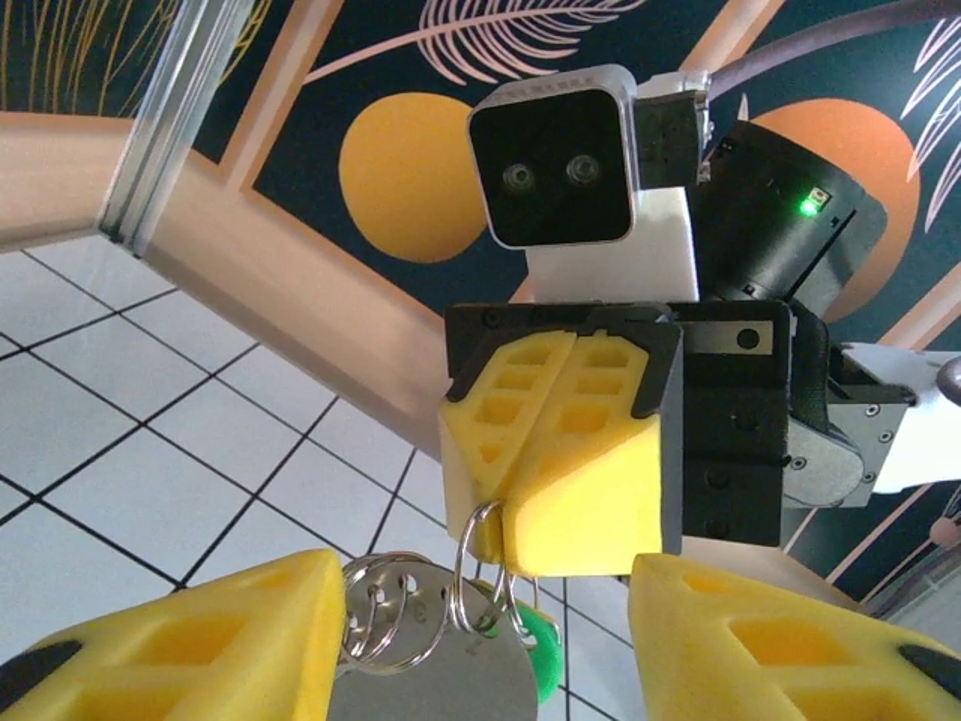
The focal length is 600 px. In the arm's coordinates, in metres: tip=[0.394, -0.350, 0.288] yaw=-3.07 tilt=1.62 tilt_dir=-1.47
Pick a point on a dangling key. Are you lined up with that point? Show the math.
Dangling key: pixel (538, 654)
Where the gripper would land if lowered straight down: below the image
Gap right in the image ≈ 0.025 m
Gap up in the image ≈ 0.010 m
Image right, in the arm's axes = (cos(yaw), sin(yaw)) = (cos(-3.07), sin(-3.07)) = (-0.997, -0.072)
Image up, in the arm's axes = (-sin(yaw), cos(yaw)) = (0.072, -0.997)
Move = gap right × image right + gap up × image up = 0.025 × (-0.997, -0.072) + 0.010 × (0.072, -0.997) = (-0.024, -0.012) m
New position = tip + move = (0.394, -0.350) + (-0.024, -0.012) = (0.370, -0.362) m
Distance to move = √((-0.024)² + (-0.012)²) = 0.027 m
Lined up (within 0.02 m)? 0.027 ≥ 0.02, so no
